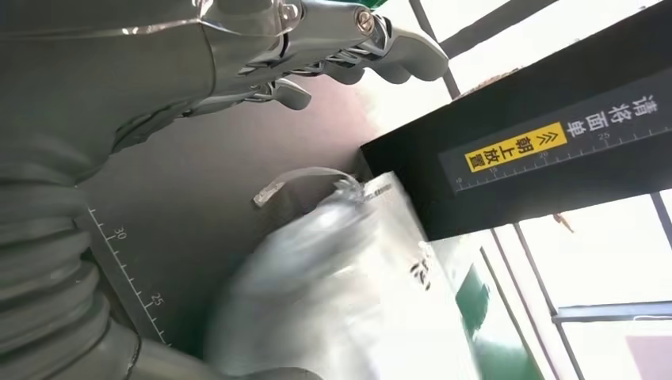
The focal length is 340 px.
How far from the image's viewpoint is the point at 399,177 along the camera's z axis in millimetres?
412
